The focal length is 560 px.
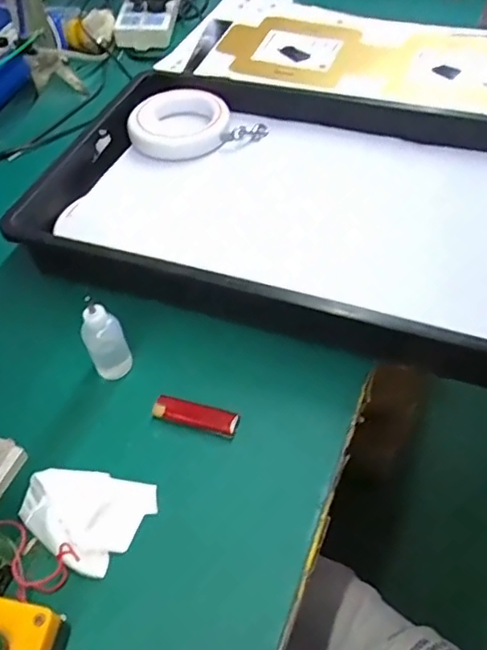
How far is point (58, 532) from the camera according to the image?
45.5 cm

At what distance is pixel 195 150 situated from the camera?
0.72 m

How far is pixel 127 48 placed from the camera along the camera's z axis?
0.98 meters

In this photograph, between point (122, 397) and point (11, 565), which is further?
point (122, 397)

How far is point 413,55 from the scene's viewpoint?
0.88m

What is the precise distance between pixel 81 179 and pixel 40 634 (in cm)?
52.5

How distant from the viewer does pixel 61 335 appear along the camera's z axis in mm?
661

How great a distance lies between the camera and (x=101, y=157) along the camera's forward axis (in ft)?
2.40

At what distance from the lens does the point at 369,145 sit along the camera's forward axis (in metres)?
0.75

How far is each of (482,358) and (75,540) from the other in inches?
14.57

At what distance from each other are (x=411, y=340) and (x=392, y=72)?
59.6 centimetres

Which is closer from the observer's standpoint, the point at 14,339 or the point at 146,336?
the point at 146,336

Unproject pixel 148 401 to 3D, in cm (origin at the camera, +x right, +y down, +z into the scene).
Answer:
(-9.1, 7.3, 53.8)

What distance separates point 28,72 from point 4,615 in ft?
2.53

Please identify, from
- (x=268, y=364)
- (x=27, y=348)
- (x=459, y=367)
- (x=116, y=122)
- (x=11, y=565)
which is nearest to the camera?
(x=11, y=565)

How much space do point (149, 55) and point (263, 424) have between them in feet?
2.39

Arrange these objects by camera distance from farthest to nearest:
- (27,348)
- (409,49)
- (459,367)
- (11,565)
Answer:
(409,49)
(27,348)
(459,367)
(11,565)

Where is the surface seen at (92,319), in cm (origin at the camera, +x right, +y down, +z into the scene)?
(-13.8, -0.5, 51.0)

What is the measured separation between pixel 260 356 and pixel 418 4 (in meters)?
0.91

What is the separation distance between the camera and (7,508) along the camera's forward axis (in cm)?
47.4

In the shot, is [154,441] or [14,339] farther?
[14,339]

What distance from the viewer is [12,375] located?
2.125 ft

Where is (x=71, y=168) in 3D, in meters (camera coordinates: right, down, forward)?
(-0.218, -0.199, 0.711)
